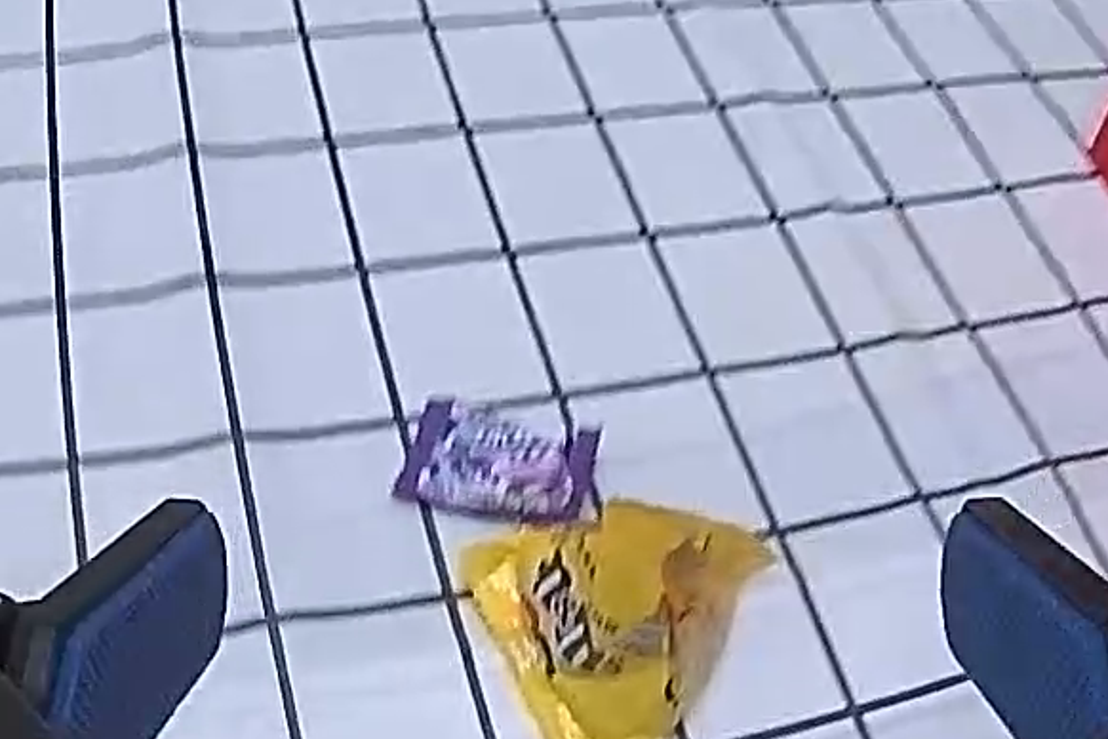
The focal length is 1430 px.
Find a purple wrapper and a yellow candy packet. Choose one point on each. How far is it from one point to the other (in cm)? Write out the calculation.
Purple wrapper: pixel (497, 458), depth ≈ 30.1 cm
Yellow candy packet: pixel (612, 637), depth ≈ 25.2 cm
Offset across the image ≈ 3.4 cm
Depth offset = 30.1 − 25.2 = 4.9 cm
Distance = √(offset across the image² + depth offset²) = √(3.4² + 4.9²) = 6.0 cm
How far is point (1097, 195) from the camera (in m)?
0.406
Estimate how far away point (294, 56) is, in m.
0.396
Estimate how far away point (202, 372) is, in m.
0.312
